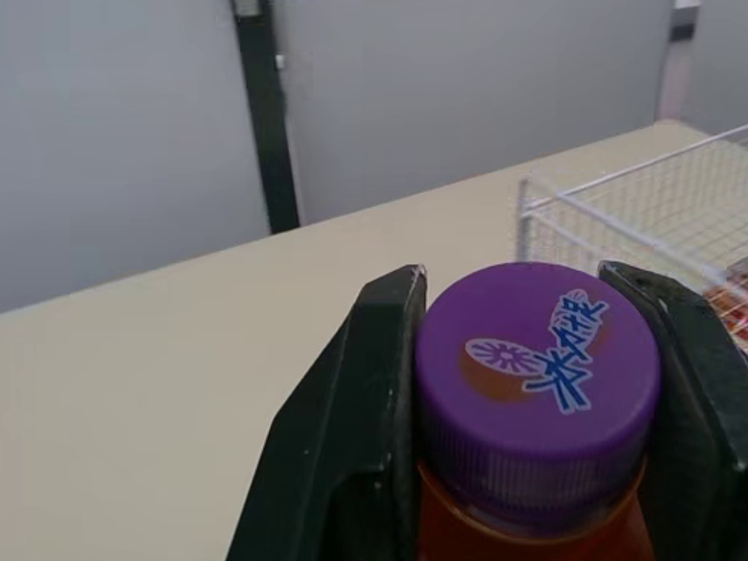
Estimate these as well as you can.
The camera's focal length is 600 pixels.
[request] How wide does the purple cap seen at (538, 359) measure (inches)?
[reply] Best guess: 1.1 in.
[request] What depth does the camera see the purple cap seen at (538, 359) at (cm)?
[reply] The depth is 7.2 cm.
